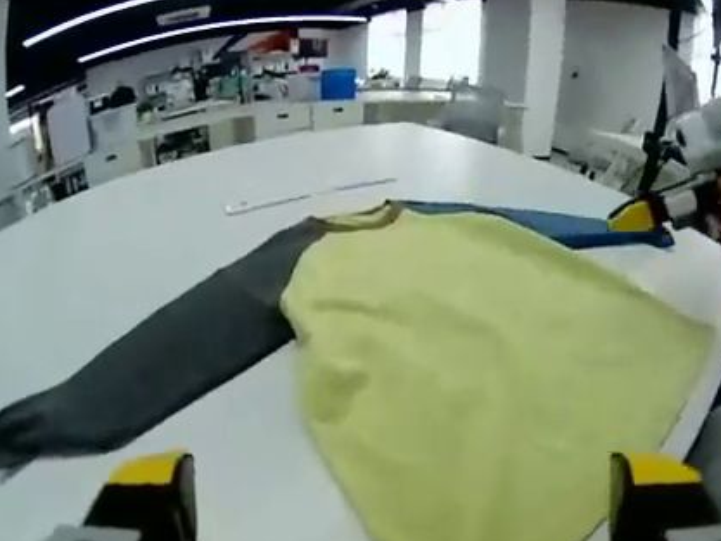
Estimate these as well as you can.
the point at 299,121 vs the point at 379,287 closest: The point at 379,287.
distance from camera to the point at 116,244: 477 millimetres.
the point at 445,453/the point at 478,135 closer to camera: The point at 445,453.
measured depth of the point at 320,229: 444 millimetres.
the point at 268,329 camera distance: 290 millimetres.
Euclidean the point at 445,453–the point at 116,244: 542 millimetres.
